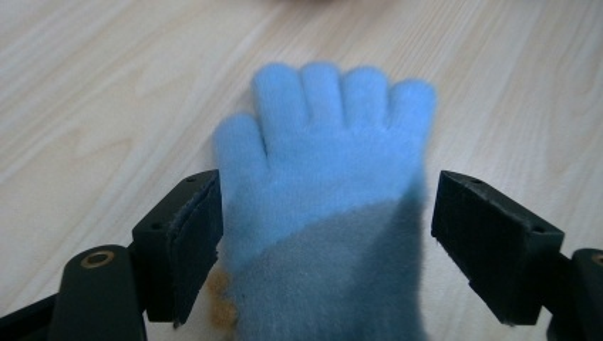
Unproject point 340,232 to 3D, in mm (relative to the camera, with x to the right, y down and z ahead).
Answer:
(13, 20, 102)

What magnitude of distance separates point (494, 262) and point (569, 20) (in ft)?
0.609

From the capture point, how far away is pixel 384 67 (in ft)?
0.515

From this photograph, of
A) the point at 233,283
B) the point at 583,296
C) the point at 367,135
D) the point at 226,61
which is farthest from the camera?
the point at 226,61

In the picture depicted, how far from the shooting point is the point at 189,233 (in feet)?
0.239

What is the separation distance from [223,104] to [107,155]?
0.055 meters

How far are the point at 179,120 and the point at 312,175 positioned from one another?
0.070 metres

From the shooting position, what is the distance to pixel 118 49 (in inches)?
5.90

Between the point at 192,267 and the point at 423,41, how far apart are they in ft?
0.520

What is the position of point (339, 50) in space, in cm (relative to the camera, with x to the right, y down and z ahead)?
(1.9, -6.2, 15.9)

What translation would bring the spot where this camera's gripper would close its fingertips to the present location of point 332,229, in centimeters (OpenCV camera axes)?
(0.0, 1.2, -1.1)

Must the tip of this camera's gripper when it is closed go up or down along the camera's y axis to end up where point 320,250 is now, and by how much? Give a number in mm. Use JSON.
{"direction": "down", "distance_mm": 18}

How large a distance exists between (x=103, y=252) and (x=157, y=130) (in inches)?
3.35

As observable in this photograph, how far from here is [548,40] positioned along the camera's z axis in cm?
17.1

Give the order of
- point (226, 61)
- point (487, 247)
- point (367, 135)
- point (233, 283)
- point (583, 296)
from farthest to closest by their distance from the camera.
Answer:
point (226, 61), point (367, 135), point (233, 283), point (487, 247), point (583, 296)

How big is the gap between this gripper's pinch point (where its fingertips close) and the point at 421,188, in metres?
0.038

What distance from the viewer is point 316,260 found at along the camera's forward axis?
0.097m

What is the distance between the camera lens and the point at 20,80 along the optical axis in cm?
14.1

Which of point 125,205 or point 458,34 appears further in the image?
point 458,34

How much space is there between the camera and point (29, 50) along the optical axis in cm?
14.6

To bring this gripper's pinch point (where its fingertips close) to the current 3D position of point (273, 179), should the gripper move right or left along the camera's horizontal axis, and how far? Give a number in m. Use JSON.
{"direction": "left", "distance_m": 0.020}

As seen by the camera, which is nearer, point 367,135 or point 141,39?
point 367,135

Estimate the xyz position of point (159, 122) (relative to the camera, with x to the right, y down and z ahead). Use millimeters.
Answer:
(-64, -22, 139)

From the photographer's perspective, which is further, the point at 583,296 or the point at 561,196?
the point at 561,196

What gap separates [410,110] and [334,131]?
37 mm

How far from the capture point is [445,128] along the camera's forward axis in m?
0.148

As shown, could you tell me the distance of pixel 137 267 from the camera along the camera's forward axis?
0.064 metres
